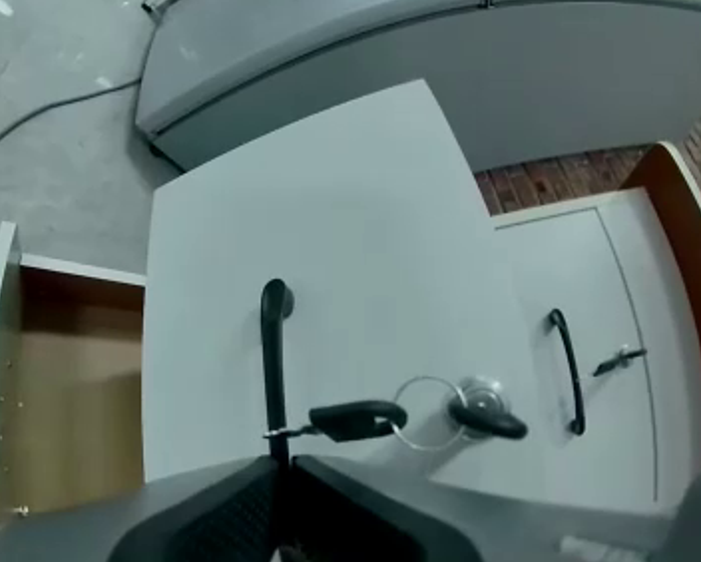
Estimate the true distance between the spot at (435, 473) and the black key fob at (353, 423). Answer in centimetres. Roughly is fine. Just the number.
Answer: 4
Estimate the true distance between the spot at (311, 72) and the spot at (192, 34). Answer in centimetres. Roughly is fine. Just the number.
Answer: 29
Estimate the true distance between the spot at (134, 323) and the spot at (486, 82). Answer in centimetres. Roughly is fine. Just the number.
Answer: 72
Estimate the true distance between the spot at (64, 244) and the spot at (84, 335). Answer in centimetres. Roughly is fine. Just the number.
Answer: 15
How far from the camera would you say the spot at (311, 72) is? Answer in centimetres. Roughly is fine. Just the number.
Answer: 45
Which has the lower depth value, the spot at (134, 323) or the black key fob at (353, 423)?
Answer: black key fob at (353, 423)
